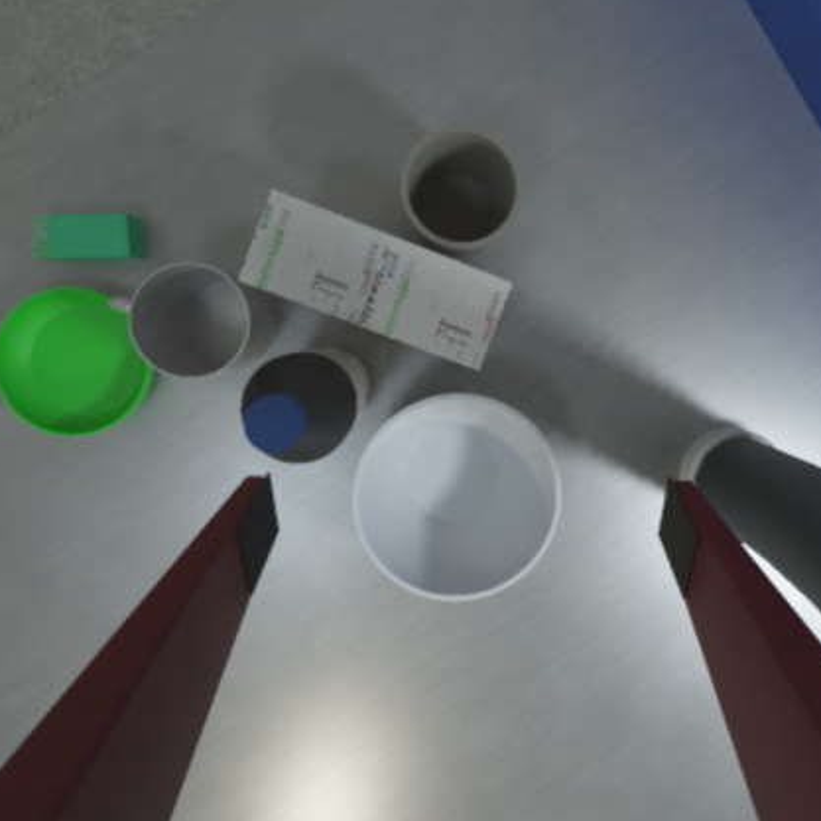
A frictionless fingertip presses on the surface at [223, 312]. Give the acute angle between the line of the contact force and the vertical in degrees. 0
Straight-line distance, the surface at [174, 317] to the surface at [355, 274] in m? 0.17
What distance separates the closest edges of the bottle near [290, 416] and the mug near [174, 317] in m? 0.02
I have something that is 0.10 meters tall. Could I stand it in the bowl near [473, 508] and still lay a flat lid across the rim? no
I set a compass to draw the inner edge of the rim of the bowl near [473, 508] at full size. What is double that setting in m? 0.15
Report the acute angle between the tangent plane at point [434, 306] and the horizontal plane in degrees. 0
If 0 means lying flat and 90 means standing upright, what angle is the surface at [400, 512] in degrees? 52
